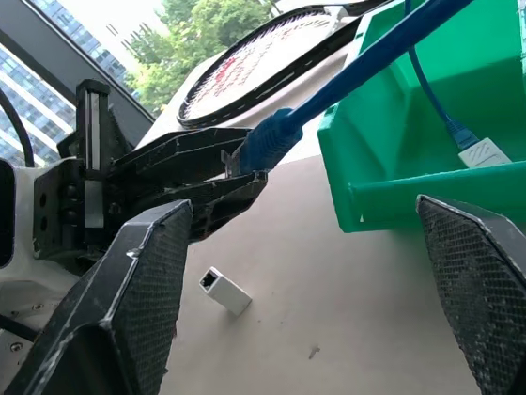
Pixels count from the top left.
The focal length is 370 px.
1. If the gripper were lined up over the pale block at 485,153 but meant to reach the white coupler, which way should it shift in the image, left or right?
Left.
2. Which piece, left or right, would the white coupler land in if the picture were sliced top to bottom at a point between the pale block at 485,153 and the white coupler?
Left.
